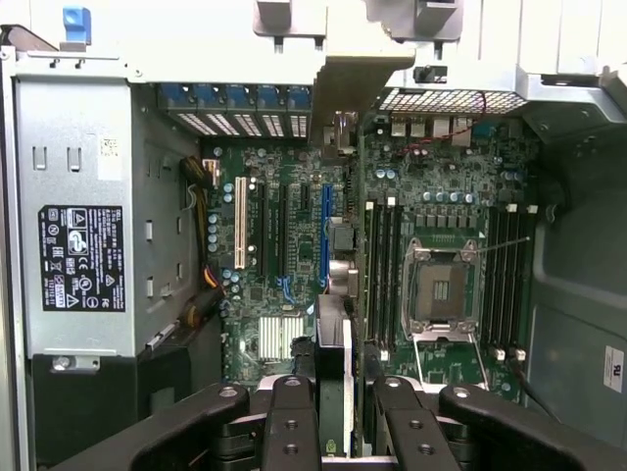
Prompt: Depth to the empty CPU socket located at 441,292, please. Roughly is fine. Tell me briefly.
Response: Somewhere near 0.38 m.

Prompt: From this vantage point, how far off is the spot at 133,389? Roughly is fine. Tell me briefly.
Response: Estimated at 0.24 m.

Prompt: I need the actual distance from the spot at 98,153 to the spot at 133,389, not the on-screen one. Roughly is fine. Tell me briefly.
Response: Just about 0.14 m.

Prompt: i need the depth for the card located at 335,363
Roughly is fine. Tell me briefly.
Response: The card located at 335,363 sits about 0.12 m away.

